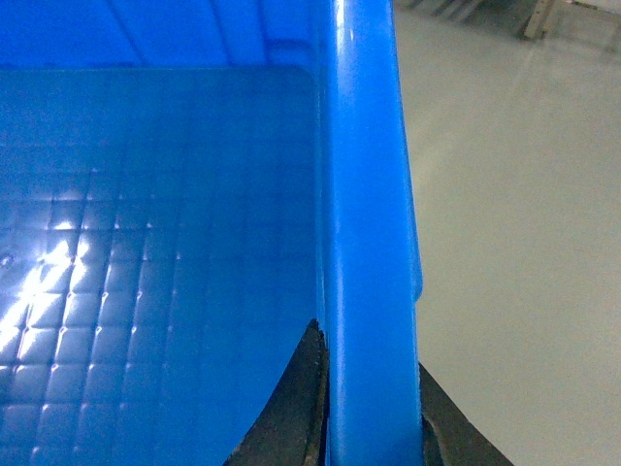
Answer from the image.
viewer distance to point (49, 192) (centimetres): 25.4
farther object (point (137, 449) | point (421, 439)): point (137, 449)
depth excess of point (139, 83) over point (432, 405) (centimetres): 20.3
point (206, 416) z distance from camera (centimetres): 21.3
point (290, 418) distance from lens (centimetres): 6.4
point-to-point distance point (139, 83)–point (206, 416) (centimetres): 22.5
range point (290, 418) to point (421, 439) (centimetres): 2.2
